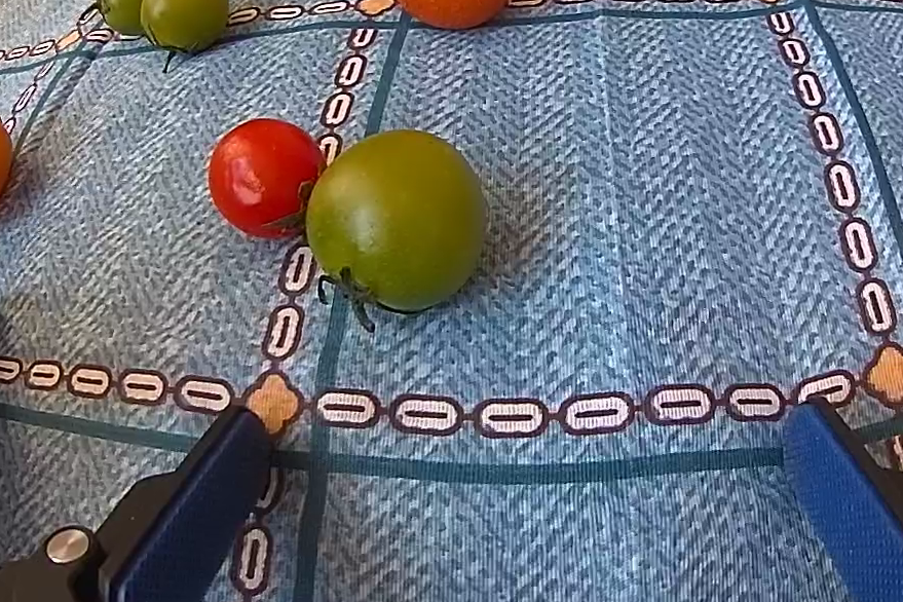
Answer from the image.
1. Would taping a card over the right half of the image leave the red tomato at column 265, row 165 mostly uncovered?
Yes.
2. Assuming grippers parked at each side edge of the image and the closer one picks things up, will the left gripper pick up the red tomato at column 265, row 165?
Yes.
